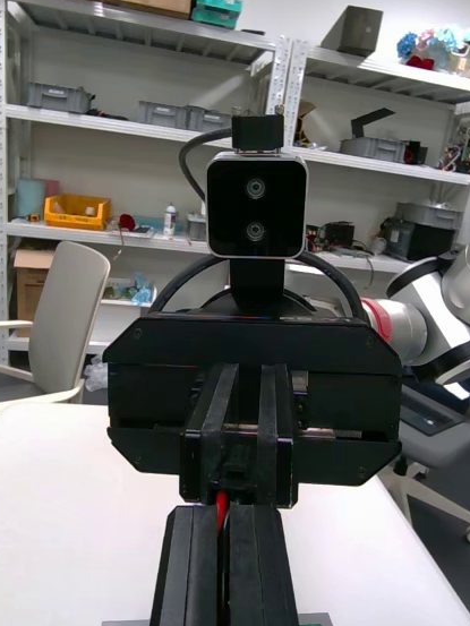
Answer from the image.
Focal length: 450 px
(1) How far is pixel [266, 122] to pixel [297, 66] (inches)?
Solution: 97.9 in or so.
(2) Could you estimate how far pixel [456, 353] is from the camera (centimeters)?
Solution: 39.3 cm, roughly.
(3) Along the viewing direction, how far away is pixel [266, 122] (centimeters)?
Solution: 19.9 cm.
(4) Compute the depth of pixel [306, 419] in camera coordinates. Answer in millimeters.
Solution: It's about 176 mm away.
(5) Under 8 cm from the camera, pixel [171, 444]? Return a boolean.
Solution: false
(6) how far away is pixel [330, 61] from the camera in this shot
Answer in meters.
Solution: I'd estimate 2.372 m.
